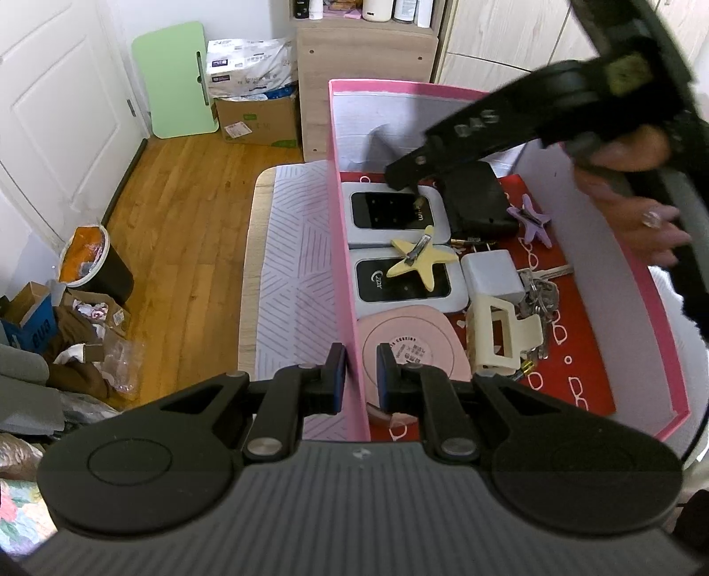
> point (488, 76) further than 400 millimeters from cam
Yes.
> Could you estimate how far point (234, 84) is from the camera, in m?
Around 1.026 meters.
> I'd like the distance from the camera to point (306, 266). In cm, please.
Around 27.4 centimeters.
